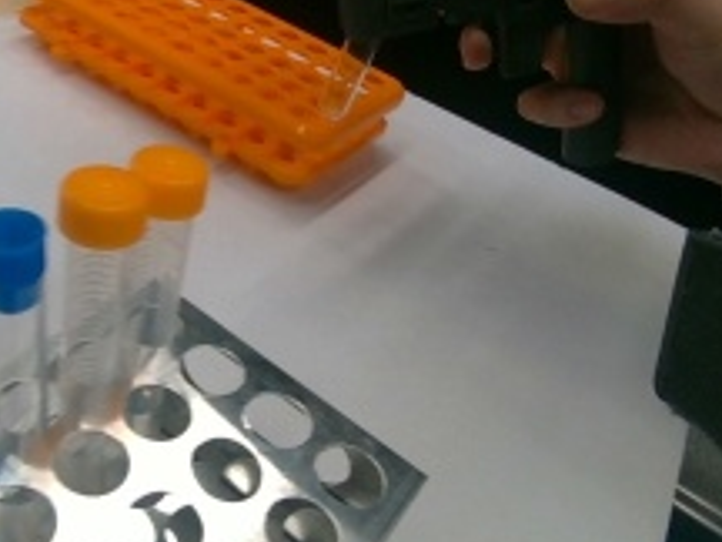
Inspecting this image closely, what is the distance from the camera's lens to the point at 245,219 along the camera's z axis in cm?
39.3

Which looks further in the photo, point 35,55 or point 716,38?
point 35,55

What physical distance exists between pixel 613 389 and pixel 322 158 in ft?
0.64

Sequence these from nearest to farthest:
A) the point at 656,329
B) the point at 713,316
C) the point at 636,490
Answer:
the point at 713,316
the point at 636,490
the point at 656,329

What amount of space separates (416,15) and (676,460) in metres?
0.23

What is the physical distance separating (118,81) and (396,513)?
1.130ft

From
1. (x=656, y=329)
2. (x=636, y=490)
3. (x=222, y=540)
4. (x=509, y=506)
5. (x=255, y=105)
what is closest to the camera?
(x=222, y=540)

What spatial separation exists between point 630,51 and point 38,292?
301mm

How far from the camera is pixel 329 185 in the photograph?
448 millimetres

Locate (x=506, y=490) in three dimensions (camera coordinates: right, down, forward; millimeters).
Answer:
(57, 89, 314)

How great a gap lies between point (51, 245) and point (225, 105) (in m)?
0.13

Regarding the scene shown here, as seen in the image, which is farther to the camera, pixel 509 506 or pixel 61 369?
pixel 509 506

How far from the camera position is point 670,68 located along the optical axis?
0.34 m

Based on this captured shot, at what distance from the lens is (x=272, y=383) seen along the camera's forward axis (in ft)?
0.69

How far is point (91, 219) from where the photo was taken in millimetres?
155

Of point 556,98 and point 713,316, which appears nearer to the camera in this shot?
point 713,316

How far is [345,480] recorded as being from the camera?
7.79 inches

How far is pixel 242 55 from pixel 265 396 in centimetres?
29.1

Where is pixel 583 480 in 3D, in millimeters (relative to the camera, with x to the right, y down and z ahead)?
(91, 88, 334)

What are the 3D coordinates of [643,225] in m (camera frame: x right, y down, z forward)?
(0.188, -0.032, 0.537)

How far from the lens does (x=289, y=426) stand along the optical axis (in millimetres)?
295

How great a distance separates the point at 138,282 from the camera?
0.597 feet

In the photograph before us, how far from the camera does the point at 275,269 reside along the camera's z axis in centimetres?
37.0
